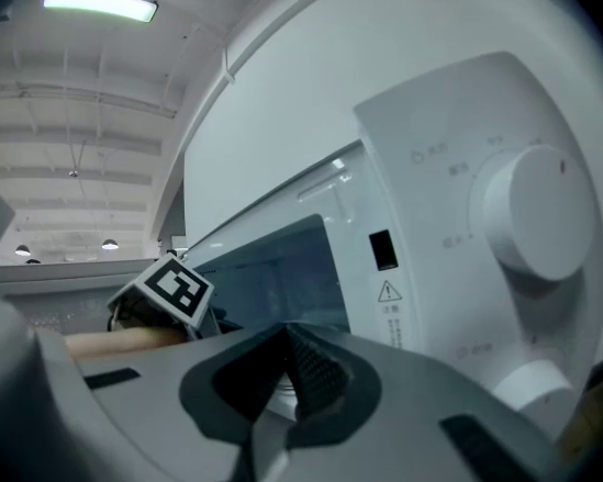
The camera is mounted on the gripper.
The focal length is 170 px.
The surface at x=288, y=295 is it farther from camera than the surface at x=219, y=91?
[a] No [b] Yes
a
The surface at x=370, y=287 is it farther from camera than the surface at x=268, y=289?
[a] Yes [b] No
b
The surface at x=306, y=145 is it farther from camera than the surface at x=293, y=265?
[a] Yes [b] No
a
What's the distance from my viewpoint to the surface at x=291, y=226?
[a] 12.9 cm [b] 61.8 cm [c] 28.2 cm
a
